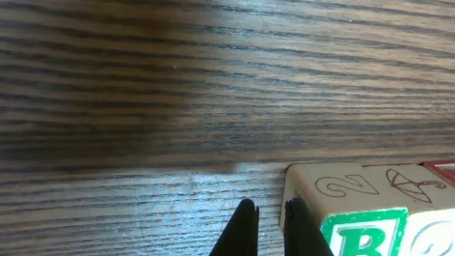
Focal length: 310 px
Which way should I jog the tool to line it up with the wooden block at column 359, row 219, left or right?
right

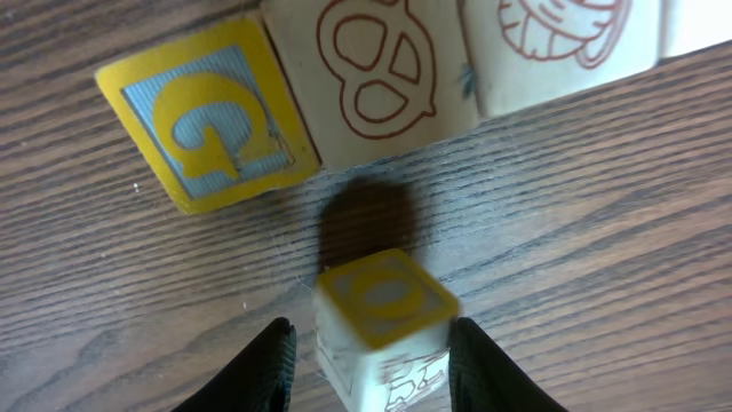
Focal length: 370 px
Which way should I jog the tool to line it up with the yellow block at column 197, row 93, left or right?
left

